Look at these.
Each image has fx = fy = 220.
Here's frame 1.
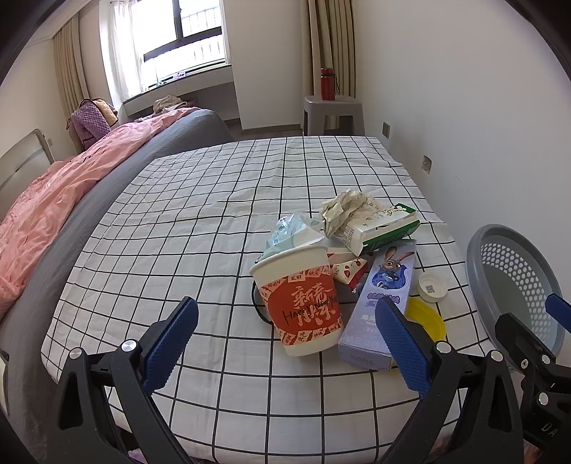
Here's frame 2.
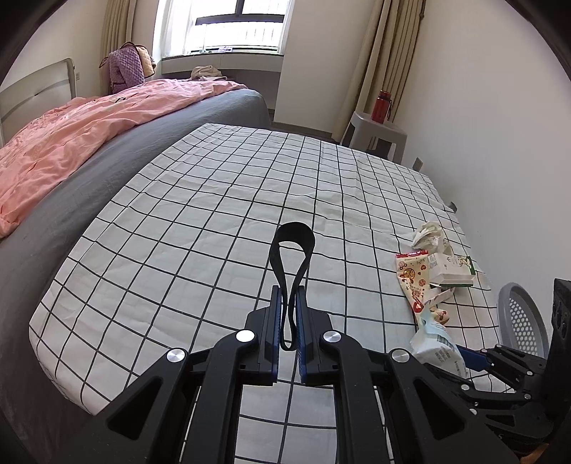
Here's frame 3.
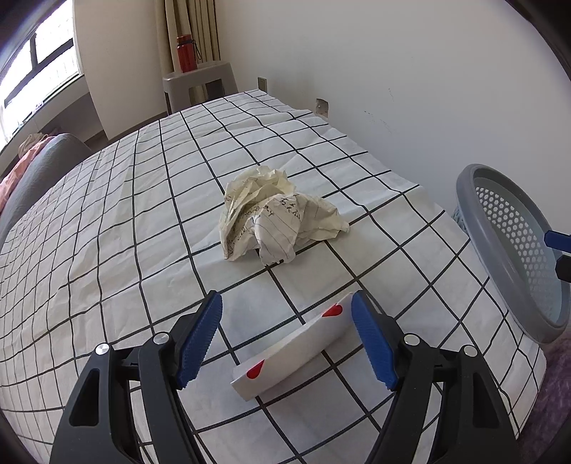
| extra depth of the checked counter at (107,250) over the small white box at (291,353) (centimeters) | 5.1 |
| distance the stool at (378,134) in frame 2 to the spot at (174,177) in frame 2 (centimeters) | 97.6 |
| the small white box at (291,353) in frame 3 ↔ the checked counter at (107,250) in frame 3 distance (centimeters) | 18.5 |
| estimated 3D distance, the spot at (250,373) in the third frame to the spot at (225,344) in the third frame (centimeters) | 3.0 |
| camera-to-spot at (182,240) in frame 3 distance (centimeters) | 16.2 |
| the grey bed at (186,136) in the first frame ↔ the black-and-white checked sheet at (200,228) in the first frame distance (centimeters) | 66.9 |
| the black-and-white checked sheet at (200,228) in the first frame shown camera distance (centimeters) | 32.8 |
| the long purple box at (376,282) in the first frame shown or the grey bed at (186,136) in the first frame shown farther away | grey bed |
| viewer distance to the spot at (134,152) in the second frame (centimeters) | 34.4 |
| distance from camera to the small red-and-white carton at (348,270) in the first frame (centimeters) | 19.8 |
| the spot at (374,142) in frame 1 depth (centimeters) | 53.1 |
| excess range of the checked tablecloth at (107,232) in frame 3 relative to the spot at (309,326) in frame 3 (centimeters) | 5.8 |
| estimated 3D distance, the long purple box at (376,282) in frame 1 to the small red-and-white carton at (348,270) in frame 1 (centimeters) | 2.9 |
